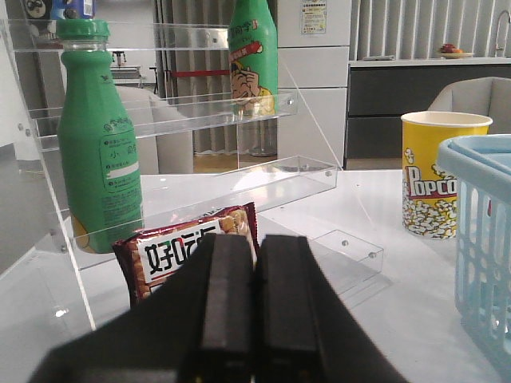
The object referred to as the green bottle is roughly 7.7 inches long.
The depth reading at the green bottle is 13.2 inches.
